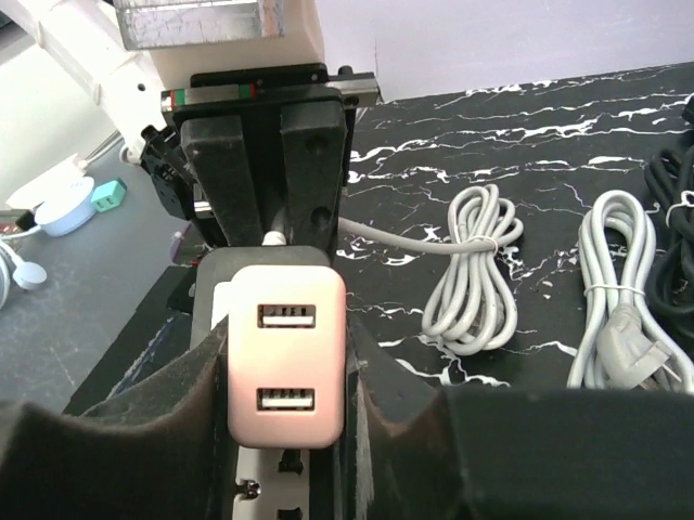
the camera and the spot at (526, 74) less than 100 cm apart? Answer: yes
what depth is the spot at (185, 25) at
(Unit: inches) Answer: about 4.5 in
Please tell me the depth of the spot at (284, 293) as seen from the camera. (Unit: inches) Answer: about 4.3 in
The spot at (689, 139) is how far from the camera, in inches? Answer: about 15.7 in
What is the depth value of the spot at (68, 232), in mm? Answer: about 681 mm
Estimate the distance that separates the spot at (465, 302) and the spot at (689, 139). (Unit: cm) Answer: about 25.1 cm
